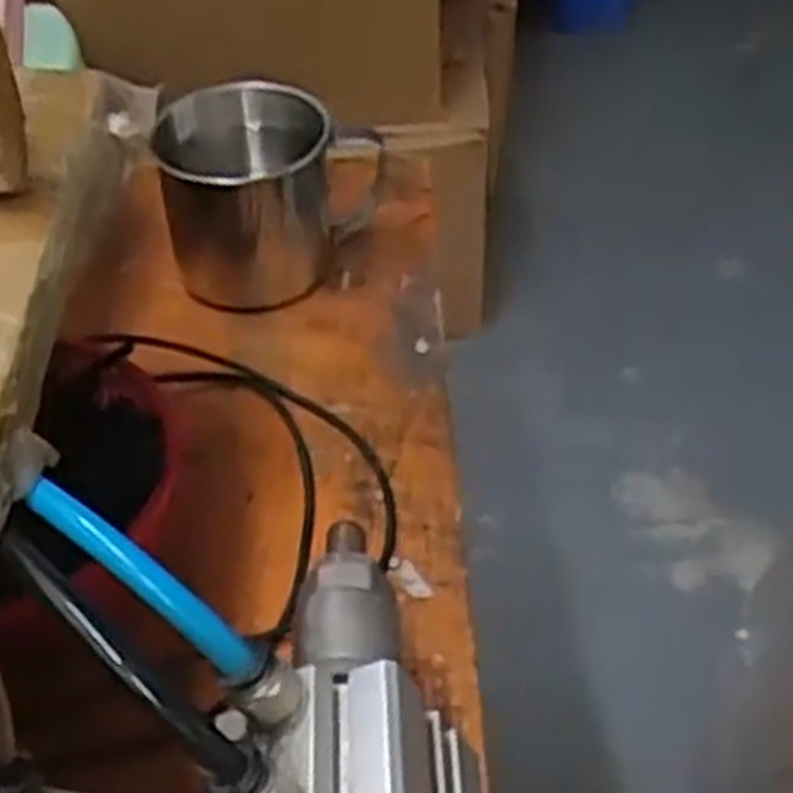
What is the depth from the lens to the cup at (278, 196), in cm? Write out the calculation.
Opposite edges: (149, 145), (384, 145)
Real span across the line of sight ≈ 9.9 cm
Apparent span = 384 − 149 = 235 px
Focal length ≈ 1190 px
Distance from the camera = focal length × real span / apparent span = 1190 × 9.9 / 235 = 50.1 cm
